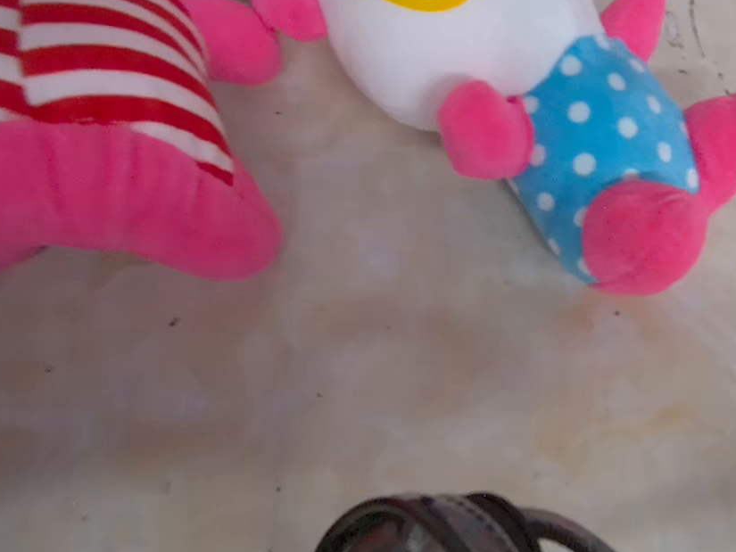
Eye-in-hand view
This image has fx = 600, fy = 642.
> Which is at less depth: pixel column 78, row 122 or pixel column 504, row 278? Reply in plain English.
From the camera's viewpoint, the closer of pixel column 78, row 122 and pixel column 504, row 278 is pixel column 78, row 122.
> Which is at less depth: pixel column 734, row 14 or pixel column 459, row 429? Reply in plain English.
From the camera's viewpoint, the closer of pixel column 734, row 14 and pixel column 459, row 429 is pixel column 459, row 429.
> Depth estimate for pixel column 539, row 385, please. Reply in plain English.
The camera is separated from pixel column 539, row 385 by 9.8 in.
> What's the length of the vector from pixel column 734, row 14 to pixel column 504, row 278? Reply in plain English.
The 3D distance between pixel column 734, row 14 and pixel column 504, row 278 comes to 8.8 in.
